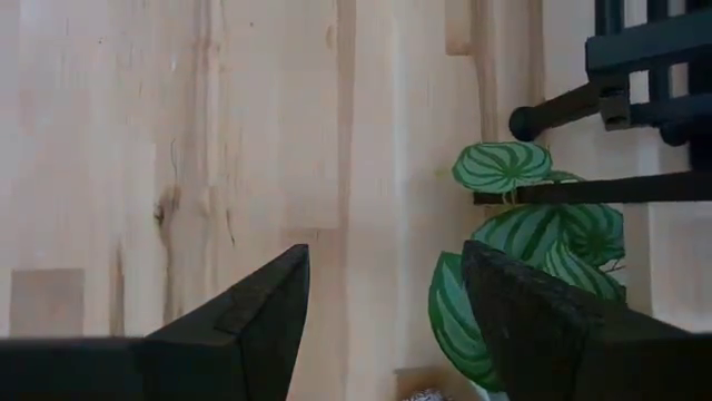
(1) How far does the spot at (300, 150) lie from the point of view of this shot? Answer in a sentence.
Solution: The camera is 0.270 m from the spot at (300, 150).
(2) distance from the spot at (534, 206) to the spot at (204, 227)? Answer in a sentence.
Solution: That's roughly 0.221 m.
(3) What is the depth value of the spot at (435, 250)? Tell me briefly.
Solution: 0.284 m from the camera.
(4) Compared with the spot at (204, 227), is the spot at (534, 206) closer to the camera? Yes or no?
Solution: Yes
